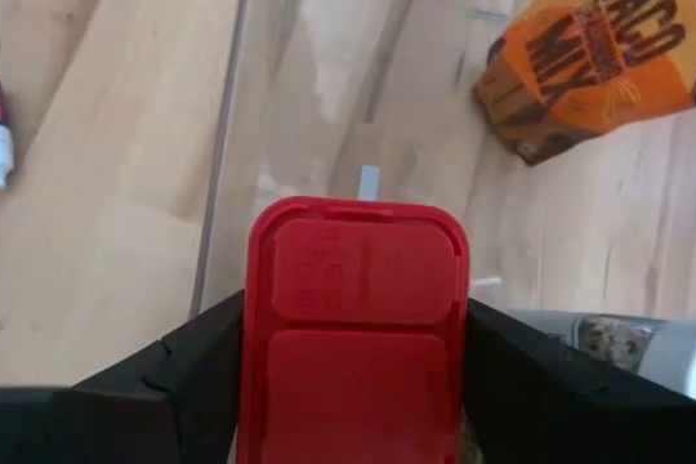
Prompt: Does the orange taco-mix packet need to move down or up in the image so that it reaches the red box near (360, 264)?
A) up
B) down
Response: B)

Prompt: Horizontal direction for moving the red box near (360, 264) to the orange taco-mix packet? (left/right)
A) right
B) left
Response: A)

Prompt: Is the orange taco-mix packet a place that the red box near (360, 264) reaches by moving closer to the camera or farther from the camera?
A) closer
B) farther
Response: B)

